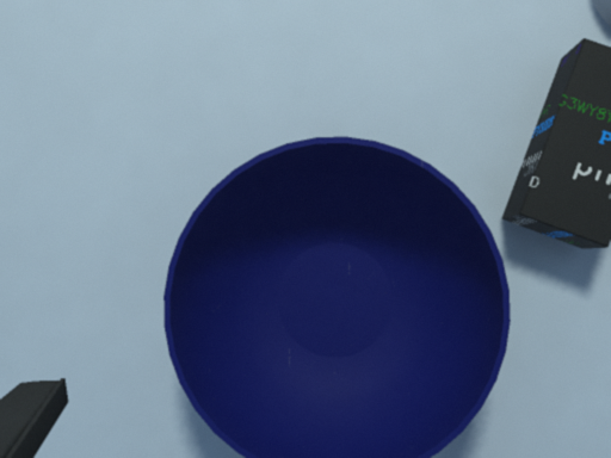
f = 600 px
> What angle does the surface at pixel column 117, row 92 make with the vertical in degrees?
90
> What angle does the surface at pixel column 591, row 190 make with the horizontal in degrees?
0
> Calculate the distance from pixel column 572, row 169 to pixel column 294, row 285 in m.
0.155
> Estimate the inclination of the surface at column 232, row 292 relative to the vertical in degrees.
47
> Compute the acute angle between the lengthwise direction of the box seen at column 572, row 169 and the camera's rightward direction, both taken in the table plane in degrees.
69
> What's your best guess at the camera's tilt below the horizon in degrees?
86
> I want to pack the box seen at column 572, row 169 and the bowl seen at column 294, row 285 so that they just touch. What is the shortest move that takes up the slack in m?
0.028
